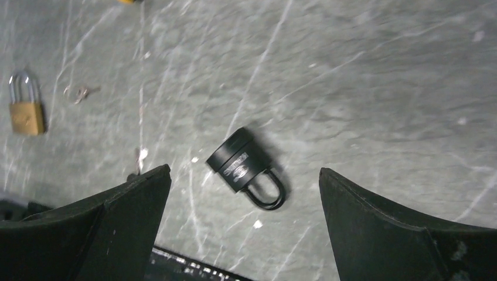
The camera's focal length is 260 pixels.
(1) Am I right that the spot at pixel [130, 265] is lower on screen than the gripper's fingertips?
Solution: Yes.
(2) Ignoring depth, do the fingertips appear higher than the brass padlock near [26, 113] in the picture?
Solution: No.
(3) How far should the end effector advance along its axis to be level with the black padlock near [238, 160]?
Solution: About 6.7 cm.
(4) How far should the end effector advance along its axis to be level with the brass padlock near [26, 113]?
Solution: About 20.0 cm.
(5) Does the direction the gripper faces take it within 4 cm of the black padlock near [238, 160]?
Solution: No.
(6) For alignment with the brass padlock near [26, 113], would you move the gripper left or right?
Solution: Left.
